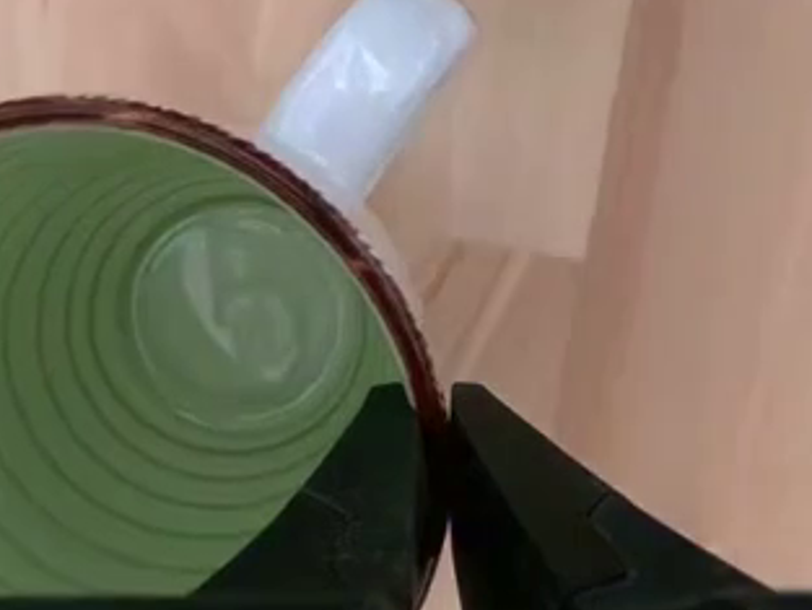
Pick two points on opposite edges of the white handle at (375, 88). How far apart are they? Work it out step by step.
Physical span ≈ 1.9 cm
Opposite edges: (317, 47), (419, 118)
Span in pixels = √((419 − 317)² + (118 − 47)²) = 124 px
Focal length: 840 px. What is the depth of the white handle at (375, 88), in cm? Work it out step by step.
Depth = focal length × physical span / span in pixels = 840 × 1.9 / 124 = 12.9 cm
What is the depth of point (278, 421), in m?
0.153
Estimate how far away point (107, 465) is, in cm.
14.2
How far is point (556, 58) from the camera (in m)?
0.218
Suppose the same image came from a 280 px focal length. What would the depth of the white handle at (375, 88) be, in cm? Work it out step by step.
Depth = focal length × physical span / span in pixels = 280 × 1.9 / 124 = 4.3 cm
